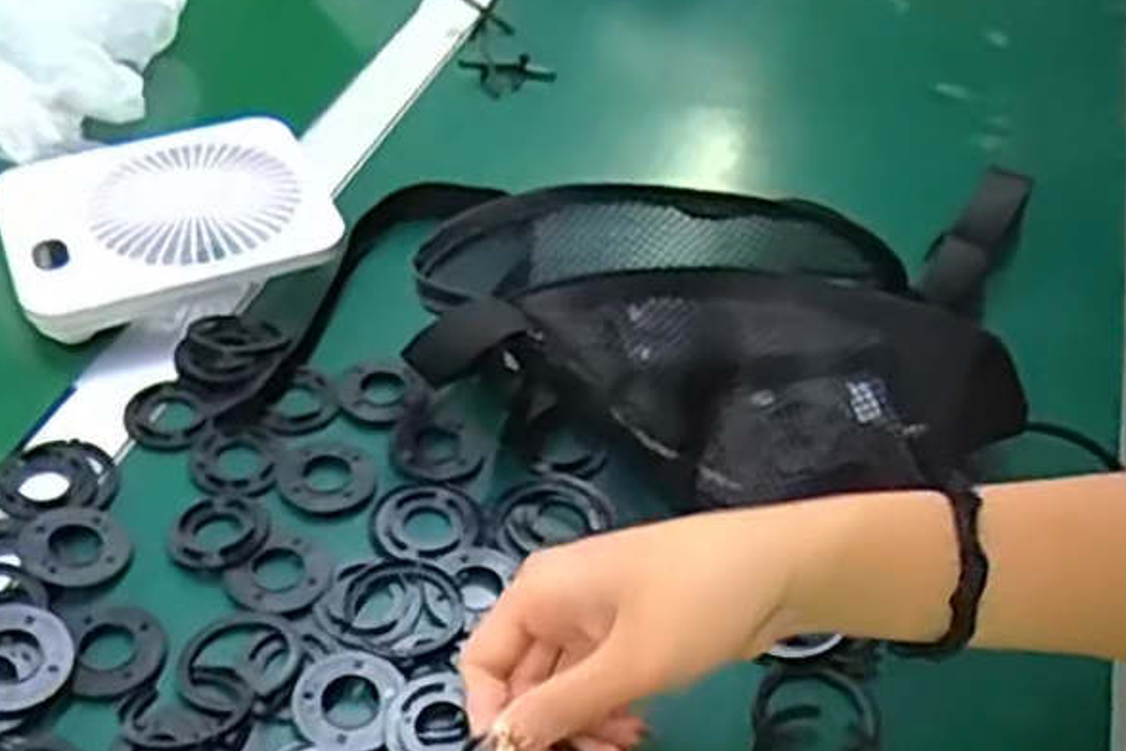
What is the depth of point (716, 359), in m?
0.498
